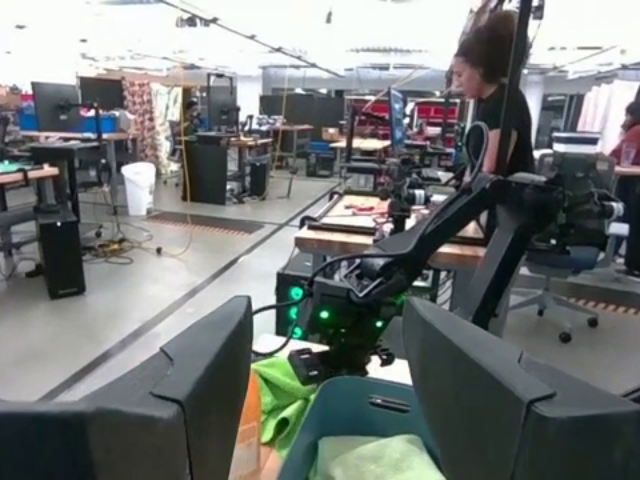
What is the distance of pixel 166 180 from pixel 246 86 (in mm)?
1691

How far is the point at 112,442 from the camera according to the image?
0.036 metres

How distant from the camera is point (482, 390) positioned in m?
0.073

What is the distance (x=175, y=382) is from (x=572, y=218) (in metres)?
1.870

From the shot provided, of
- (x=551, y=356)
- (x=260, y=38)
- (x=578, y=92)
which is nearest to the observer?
(x=551, y=356)

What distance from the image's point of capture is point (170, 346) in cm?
7.4

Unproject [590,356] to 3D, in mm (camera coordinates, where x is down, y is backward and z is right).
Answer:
(679, -2587, 1566)

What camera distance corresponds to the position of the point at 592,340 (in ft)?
9.080

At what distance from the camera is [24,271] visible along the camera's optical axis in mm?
3501

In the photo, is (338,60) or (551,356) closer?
(551,356)

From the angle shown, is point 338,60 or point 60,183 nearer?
point 60,183

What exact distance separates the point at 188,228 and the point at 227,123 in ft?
5.578

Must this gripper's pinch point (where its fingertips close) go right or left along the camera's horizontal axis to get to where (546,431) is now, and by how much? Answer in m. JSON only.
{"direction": "right", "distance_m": 0.027}

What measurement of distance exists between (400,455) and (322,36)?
5629 millimetres

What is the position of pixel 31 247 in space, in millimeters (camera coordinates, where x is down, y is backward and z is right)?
(65, -3699, -2594)

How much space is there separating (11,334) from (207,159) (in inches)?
144.01

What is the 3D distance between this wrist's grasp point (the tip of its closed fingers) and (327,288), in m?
0.488

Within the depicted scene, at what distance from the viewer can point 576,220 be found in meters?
1.650

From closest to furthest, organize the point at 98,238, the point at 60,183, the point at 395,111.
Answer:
1. the point at 395,111
2. the point at 60,183
3. the point at 98,238

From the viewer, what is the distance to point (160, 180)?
587.0cm

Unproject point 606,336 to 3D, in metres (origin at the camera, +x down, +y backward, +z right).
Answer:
(0.616, -2.838, 1.816)

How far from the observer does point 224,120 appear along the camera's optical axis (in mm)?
5792

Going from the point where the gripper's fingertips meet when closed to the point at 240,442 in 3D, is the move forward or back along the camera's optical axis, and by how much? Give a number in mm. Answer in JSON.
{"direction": "forward", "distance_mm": 403}

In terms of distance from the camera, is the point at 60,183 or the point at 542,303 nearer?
the point at 542,303

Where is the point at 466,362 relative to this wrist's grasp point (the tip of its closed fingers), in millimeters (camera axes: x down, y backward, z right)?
(1, 32, 22)

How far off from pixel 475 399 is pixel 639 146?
412.4 centimetres

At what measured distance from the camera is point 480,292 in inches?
26.27
